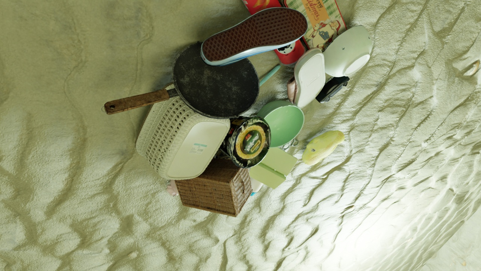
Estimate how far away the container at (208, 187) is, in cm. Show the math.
Opposite edges: (176, 187), (251, 187)
True size across the view ≈ 21.0 cm
Size in pixels = 251 - 176 = 75 px
Focal length ≈ 340 px
Depth = focal length · true size / size in pixels = 340 · 21.0 / 75 = 95.2 cm
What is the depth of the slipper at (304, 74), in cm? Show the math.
Opposite edges: (319, 49), (295, 105)
True size across the view ≈ 16.5 cm
Size in pixels = √((319 - 295)² + (105 - 49)²) = 61 px
Depth = focal length · true size / size in pixels = 340 · 16.5 / 61 = 92.0 cm
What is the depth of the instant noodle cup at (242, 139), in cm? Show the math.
Opposite edges: (246, 117), (247, 168)
True size across the view ≈ 13.7 cm
Size in pixels = √((247 - 246)² + (168 - 117)²) = 51 px
Depth = focal length · true size / size in pixels = 340 · 13.7 / 51 = 91.3 cm
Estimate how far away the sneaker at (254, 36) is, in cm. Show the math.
Opposite edges: (200, 51), (306, 19)
True size across the view ≈ 24.6 cm
Size in pixels = √((306 - 200)² + (51 - 19)²) = 111 px
Depth = focal length · true size / size in pixels = 340 · 24.6 / 111 = 75.4 cm
